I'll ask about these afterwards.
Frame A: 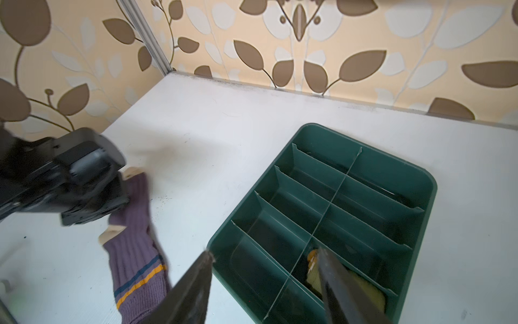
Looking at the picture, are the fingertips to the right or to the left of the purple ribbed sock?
right
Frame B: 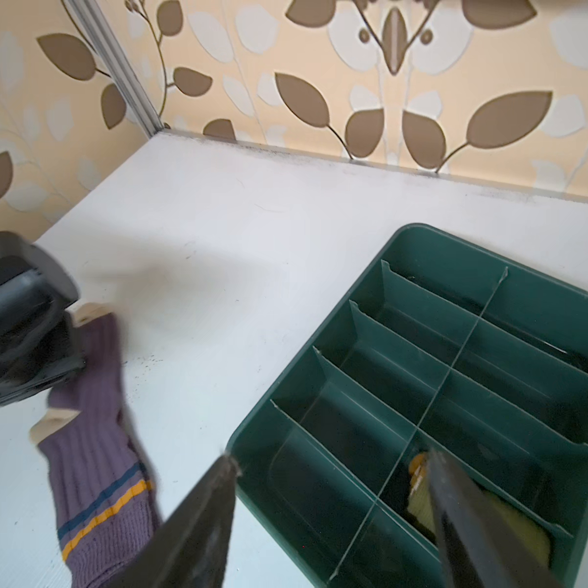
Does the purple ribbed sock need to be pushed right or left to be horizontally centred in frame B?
right
